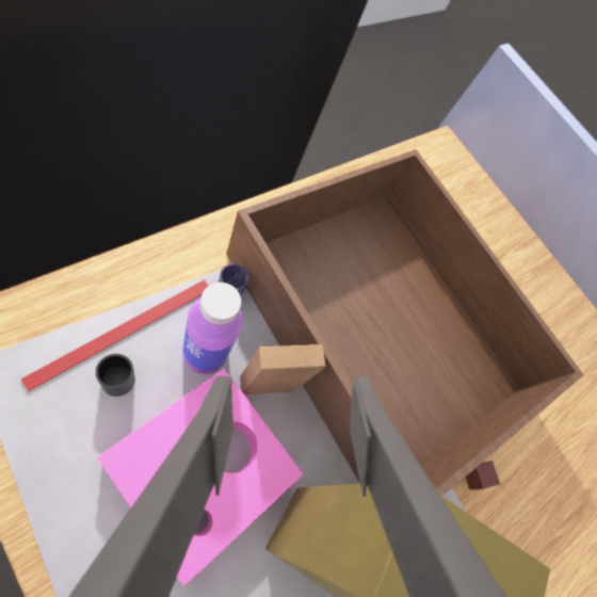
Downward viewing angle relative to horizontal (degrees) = 61
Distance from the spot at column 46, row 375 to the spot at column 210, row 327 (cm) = 17.7
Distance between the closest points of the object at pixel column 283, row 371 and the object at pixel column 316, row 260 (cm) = 0.4
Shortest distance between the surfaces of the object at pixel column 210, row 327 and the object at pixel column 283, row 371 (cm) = 2.0
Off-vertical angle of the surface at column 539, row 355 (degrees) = 0
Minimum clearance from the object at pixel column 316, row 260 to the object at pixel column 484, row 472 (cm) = 1.9
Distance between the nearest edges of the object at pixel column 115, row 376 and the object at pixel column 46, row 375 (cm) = 1.9
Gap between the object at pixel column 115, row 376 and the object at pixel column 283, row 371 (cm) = 10.1
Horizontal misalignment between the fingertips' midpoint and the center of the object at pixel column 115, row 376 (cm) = 11.7
